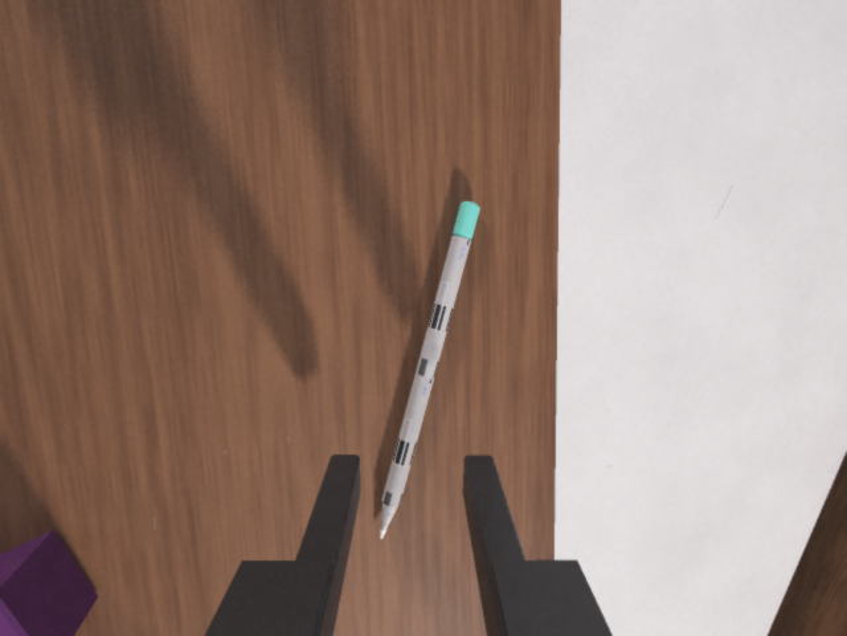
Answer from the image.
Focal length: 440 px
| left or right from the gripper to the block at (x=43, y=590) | Left |
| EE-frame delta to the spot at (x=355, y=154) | 20 millimeters left, then 108 millimeters up, then 32 millimeters forward |
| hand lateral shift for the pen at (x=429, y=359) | 7 millimeters right |
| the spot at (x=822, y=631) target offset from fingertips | 322 millimeters right, then 234 millimeters down, then 138 millimeters forward |
